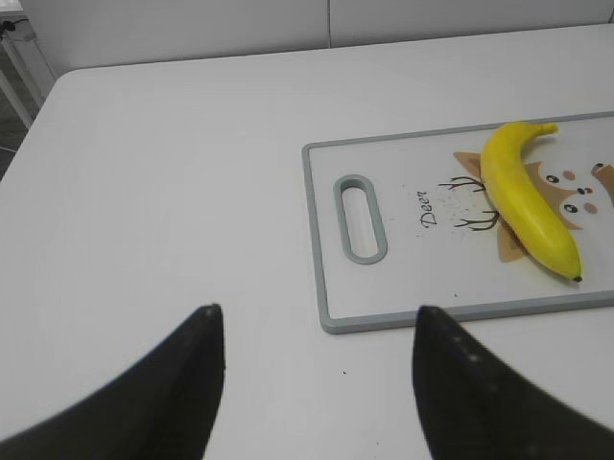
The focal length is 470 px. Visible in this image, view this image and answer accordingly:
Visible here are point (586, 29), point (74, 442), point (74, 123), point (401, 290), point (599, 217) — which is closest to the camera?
point (74, 442)

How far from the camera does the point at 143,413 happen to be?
0.236 ft

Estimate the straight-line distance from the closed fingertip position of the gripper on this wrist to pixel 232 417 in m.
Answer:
0.253

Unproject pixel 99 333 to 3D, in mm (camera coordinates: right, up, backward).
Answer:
(-174, -98, -392)

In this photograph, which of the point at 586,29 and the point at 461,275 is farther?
the point at 586,29

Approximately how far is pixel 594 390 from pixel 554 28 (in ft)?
1.763

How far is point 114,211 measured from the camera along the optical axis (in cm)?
48.6

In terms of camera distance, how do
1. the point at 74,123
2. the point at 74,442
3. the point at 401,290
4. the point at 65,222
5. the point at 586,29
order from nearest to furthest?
the point at 74,442 < the point at 401,290 < the point at 65,222 < the point at 74,123 < the point at 586,29

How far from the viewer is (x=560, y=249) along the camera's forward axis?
37.7cm

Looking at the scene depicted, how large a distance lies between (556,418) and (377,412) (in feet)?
0.937

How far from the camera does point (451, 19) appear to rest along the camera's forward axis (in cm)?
66.1

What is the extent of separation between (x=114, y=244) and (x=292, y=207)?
174 mm

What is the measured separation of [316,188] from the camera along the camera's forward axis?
0.482m

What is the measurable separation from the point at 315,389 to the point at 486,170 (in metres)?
0.254

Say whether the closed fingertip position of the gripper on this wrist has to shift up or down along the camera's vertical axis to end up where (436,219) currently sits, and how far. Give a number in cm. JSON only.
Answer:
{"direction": "up", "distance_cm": 2.9}

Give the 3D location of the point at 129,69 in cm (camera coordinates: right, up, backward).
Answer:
(-25.6, 20.7, -67.1)

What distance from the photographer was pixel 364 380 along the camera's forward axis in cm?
35.1

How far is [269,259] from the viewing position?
16.98 inches

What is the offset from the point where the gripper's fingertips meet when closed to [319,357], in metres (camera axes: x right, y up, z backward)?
(0.006, -0.078, -0.245)

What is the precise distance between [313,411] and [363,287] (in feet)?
0.356

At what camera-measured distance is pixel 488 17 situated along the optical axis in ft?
2.174

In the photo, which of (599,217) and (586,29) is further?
(586,29)

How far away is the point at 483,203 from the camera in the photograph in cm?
45.1

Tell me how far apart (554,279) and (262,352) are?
0.807 ft

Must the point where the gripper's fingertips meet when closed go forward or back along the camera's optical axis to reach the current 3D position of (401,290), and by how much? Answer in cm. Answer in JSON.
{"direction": "forward", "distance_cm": 27.5}

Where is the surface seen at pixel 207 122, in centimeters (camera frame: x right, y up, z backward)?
(-12.5, 11.5, -57.7)

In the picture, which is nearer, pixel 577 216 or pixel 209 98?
pixel 577 216
